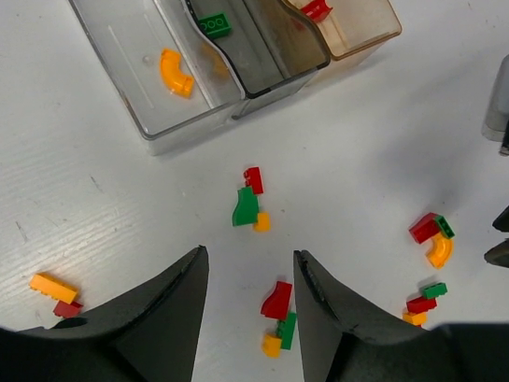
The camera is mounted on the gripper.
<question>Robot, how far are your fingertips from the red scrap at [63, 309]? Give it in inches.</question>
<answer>7.6 inches</answer>
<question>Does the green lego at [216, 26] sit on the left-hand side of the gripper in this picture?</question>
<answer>yes</answer>
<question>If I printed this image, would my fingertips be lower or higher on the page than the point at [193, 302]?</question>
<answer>higher</answer>
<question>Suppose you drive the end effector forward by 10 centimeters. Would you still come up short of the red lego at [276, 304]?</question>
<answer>no</answer>
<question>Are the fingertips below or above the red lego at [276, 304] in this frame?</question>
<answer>above</answer>
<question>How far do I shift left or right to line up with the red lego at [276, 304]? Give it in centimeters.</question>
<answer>right: 1.6 centimeters</answer>
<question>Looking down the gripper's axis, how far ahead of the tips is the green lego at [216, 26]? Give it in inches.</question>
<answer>10.0 inches</answer>
